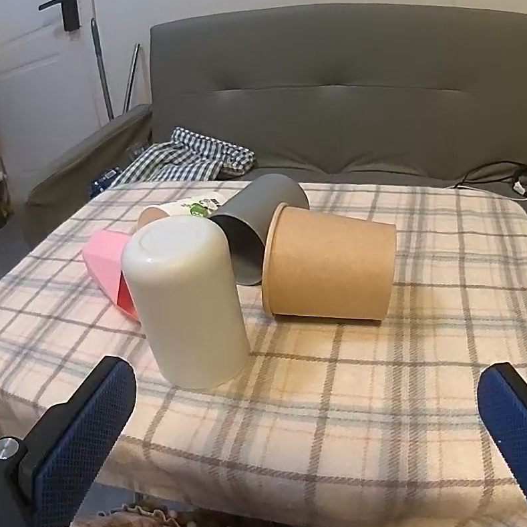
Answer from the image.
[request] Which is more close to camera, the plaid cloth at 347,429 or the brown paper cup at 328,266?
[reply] The plaid cloth.
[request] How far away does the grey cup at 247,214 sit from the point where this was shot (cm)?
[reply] 33.2 centimeters.
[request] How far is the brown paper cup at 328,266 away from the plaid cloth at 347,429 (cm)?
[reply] 10.7 centimeters.
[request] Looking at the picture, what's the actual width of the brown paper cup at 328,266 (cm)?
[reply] 8.6 centimeters.
